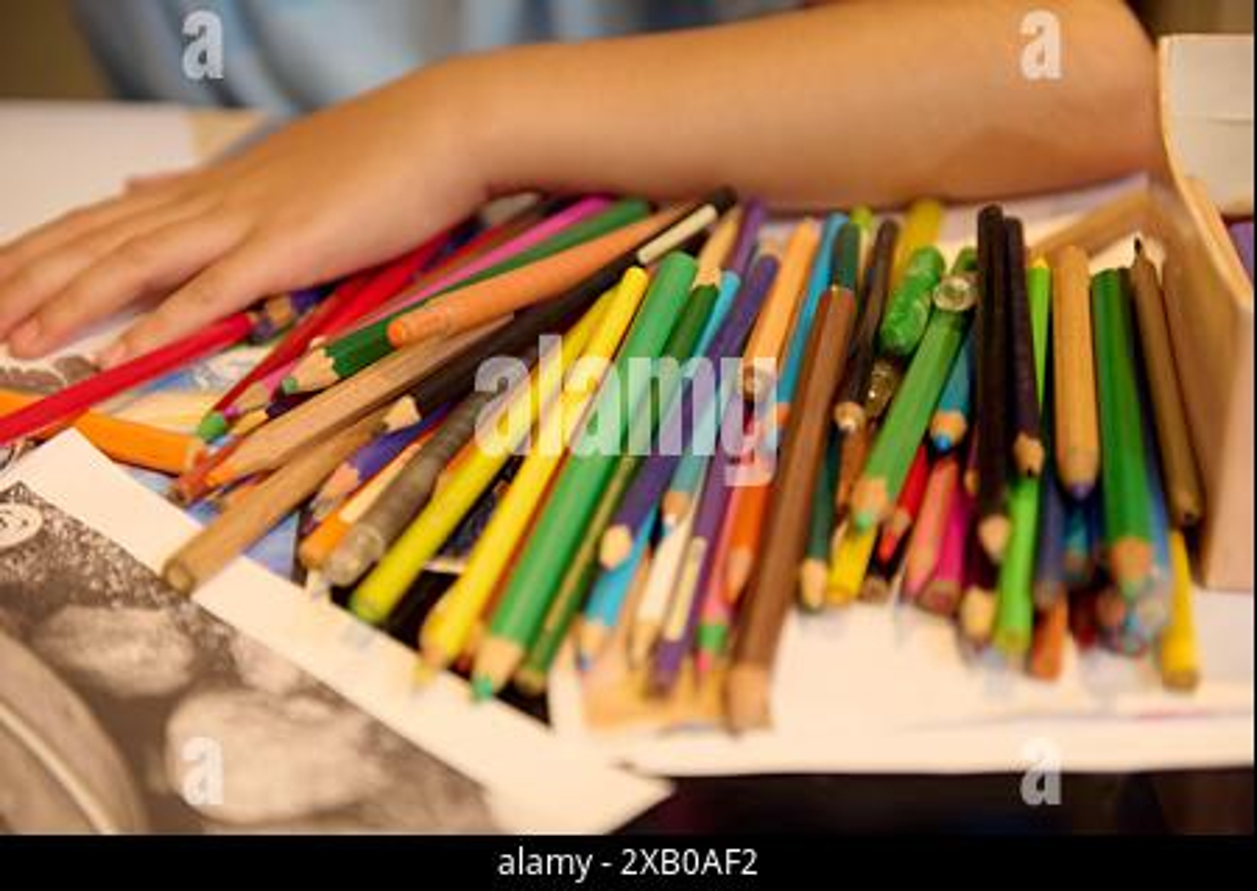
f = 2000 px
> What is the distance between the camera and the pink colored pencil at (498, 255)? (in millimetres)
742 mm
> Guess how far the colored pencil at (791, 512) is from the lens. (in millimetres)
580 mm
> As seen in the photo, which lies farther from the camera: the orange colored pencil at (520, 286) or the green colored pencil at (579, 481)?
the orange colored pencil
> The yellow colored pencil at (529, 484) from the colored pencil at (791, 512), distance? (in millimetres)
81 mm
> Where along the depth axis is the surface at (747, 738), counting from the camera? (in millimetres)
548 mm
